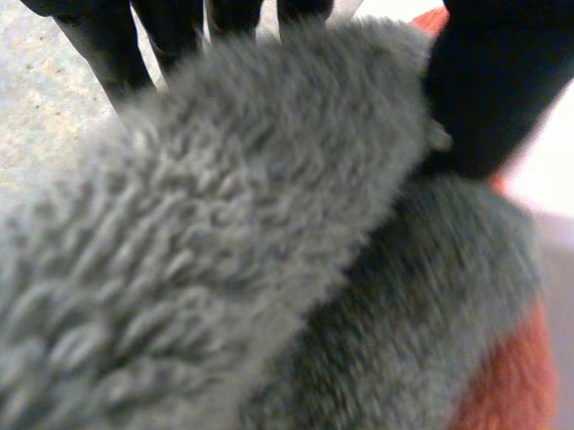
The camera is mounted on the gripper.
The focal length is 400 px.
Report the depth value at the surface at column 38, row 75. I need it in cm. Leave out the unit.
43.3
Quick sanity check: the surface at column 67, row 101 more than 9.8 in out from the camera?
yes
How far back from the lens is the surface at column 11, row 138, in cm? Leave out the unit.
43.1
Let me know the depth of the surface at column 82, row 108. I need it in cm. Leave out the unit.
45.2
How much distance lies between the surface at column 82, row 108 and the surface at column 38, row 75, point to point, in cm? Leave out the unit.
5.3
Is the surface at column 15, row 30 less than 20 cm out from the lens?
no
